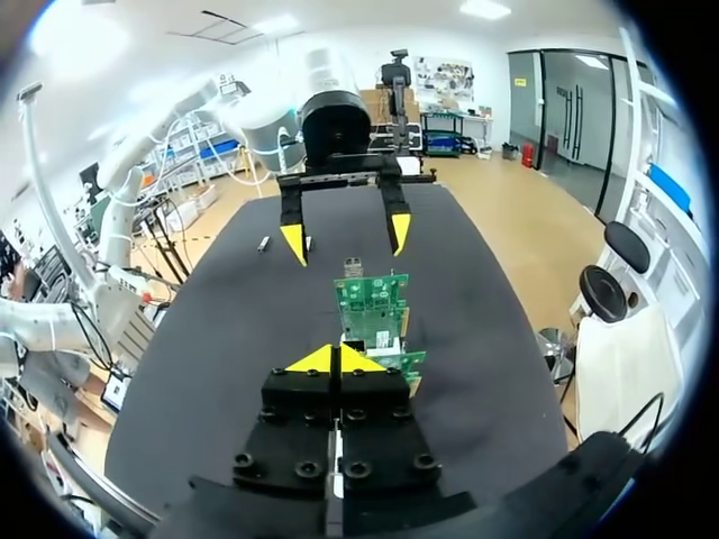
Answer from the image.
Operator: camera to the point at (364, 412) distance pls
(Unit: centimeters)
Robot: 6.7 cm.
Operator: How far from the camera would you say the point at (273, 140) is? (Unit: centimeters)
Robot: 34.6 cm.
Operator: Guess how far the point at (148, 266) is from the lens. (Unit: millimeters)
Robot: 1999 mm.
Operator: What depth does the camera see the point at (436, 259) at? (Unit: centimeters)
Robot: 42.5 cm.
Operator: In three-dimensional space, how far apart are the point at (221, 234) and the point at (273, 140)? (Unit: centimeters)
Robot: 37.6 cm.
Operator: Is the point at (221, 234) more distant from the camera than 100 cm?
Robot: Nope.
